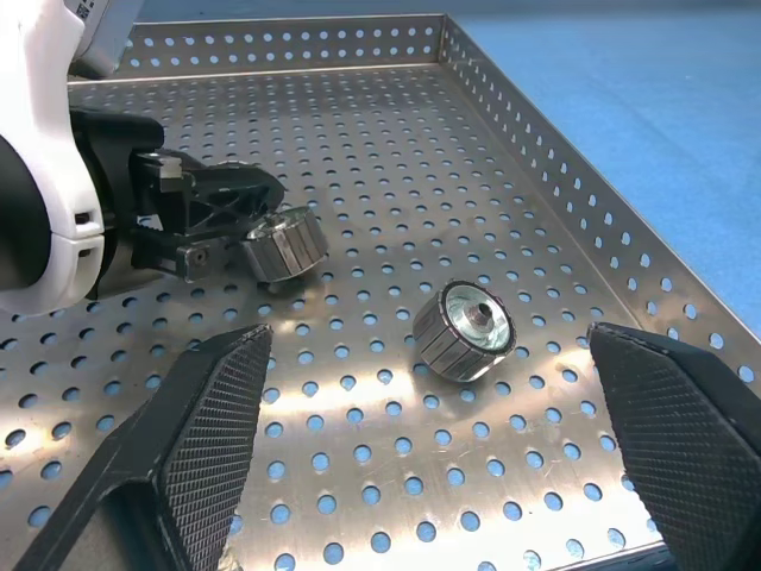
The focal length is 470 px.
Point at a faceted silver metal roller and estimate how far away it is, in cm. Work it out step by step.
Location: (464, 330)
Opposite edges: (429, 366), (497, 298)
Size in pixels = sqrt((497 - 429)**2 + (366 - 298)**2) = 96 px
Real size ~ 4.3 cm
Depth = focal length * real size / size in pixels = 470 * 4.3 / 96 = 21.1 cm
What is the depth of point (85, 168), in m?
0.136
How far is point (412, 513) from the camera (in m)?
0.173
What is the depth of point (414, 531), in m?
0.169
